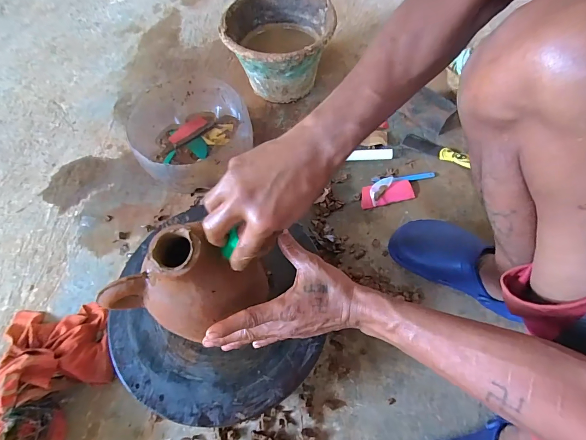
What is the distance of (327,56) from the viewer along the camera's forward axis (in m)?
0.87

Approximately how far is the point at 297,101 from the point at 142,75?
1.517 ft

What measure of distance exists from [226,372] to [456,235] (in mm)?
434

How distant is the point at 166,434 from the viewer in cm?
51.3

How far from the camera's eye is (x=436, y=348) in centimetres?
31.9

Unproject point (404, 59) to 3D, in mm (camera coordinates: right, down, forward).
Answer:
(102, -146, 298)

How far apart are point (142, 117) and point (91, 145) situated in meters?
0.18

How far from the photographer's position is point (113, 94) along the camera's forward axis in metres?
0.89

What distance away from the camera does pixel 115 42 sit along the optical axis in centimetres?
100.2

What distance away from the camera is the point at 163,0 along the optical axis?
1.10 meters

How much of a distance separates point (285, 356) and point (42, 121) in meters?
0.87

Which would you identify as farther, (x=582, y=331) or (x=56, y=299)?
(x=56, y=299)

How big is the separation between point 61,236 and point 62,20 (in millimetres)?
873

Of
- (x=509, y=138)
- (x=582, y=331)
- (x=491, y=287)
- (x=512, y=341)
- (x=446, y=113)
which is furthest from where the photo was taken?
(x=446, y=113)

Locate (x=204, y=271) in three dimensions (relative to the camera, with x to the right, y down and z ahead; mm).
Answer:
(-95, 55, 351)

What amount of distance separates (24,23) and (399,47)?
1404 mm

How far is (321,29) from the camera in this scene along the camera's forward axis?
0.76 metres

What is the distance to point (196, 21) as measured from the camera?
101.8 cm

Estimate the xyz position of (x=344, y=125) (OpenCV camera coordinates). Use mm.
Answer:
(48, -88, 303)

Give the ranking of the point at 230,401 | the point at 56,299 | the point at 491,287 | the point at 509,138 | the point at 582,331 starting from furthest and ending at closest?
the point at 56,299, the point at 491,287, the point at 230,401, the point at 582,331, the point at 509,138

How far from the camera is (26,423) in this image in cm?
47.5

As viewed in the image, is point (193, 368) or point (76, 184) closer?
point (193, 368)
